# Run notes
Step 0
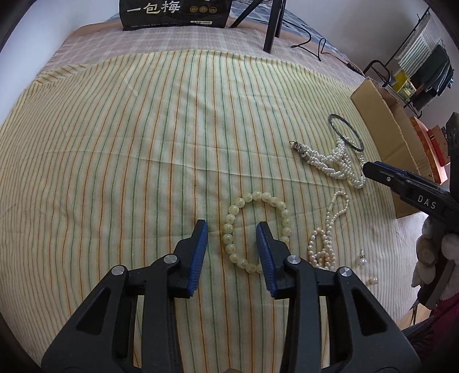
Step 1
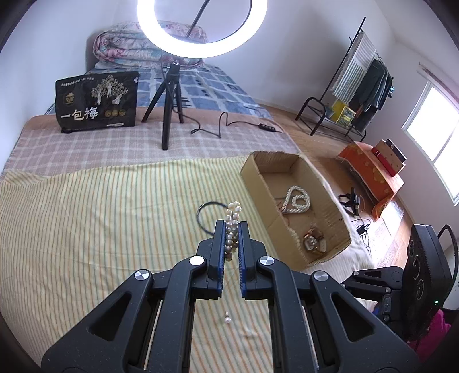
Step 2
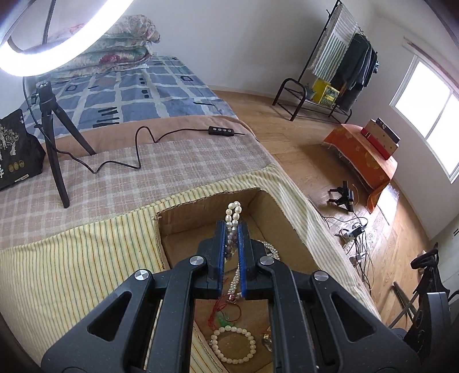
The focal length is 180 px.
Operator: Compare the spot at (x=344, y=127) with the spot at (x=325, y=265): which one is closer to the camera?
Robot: spot at (x=325, y=265)
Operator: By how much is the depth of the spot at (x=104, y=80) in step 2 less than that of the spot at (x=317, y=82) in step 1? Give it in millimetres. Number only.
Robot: 1284
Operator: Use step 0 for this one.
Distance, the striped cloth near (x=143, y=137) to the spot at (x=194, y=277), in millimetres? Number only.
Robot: 118
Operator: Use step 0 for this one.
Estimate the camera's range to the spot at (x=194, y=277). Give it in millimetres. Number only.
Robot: 73
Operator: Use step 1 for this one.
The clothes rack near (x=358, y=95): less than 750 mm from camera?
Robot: No.
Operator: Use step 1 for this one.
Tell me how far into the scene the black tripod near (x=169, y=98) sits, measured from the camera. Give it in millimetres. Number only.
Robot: 349
